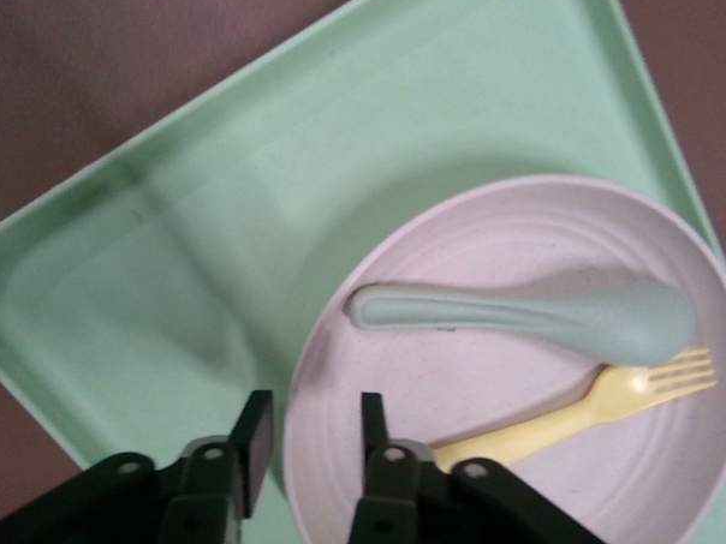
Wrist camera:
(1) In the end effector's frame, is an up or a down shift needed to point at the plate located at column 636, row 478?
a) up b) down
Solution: b) down
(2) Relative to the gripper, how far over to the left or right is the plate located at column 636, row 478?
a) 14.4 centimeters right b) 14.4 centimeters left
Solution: a) 14.4 centimeters right
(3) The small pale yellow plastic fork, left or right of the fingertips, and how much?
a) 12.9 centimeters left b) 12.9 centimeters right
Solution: b) 12.9 centimeters right
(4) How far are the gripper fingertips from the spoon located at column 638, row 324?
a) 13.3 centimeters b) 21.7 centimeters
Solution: a) 13.3 centimeters
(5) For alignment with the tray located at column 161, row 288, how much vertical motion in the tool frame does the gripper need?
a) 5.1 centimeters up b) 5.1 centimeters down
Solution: a) 5.1 centimeters up
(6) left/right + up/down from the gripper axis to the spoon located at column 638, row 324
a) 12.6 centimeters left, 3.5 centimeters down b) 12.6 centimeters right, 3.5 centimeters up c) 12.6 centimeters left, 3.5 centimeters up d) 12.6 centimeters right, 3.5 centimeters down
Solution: b) 12.6 centimeters right, 3.5 centimeters up
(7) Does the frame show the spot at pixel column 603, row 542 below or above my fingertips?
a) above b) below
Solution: b) below
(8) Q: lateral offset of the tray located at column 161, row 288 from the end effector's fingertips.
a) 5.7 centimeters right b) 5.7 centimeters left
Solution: b) 5.7 centimeters left
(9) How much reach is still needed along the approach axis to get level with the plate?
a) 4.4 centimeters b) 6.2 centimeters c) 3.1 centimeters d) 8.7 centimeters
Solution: a) 4.4 centimeters
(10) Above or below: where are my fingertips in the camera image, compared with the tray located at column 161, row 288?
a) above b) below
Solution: b) below
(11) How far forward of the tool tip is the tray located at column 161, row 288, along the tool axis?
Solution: 1.0 centimeters
